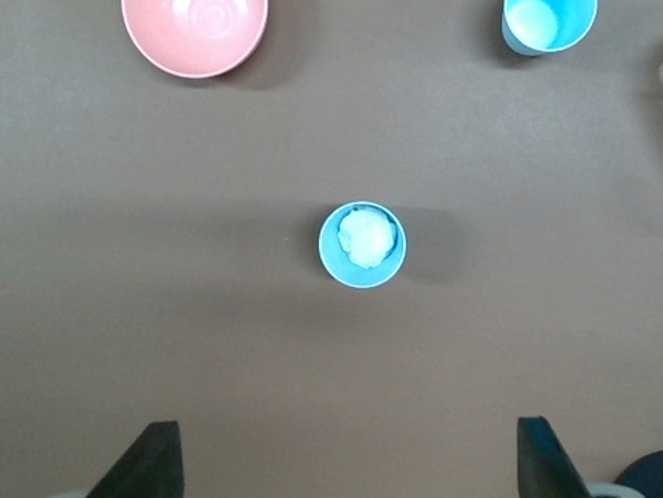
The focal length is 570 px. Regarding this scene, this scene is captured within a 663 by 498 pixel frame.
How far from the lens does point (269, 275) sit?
23.64 inches

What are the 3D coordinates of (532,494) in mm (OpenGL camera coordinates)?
(47, -57, -131)

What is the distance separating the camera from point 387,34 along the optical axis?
54.4 centimetres

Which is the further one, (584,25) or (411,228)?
(411,228)

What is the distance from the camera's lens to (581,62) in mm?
522

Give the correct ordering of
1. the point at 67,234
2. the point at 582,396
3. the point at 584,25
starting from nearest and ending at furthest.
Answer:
the point at 584,25
the point at 582,396
the point at 67,234

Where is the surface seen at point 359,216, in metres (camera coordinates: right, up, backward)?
(0.028, 0.032, -0.566)

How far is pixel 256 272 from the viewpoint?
60.2 cm

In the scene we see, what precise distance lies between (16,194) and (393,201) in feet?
1.29

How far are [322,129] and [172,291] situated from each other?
9.12 inches

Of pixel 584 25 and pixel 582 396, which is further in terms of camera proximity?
pixel 582 396

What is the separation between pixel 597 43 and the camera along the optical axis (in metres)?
0.52

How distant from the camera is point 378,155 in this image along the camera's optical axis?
1.854 ft

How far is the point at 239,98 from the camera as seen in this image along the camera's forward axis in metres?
0.57

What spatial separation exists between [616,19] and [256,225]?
40.8cm

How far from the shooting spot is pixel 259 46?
564 millimetres

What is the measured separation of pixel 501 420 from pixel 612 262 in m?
0.20

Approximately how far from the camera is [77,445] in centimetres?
66.3

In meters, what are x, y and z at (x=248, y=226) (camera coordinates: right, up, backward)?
(-0.083, 0.023, -0.595)

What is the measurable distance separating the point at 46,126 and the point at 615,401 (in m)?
0.65

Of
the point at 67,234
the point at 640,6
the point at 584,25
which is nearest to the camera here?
the point at 584,25

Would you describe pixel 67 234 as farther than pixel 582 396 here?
Yes

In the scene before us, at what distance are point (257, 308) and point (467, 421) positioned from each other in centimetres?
24.9
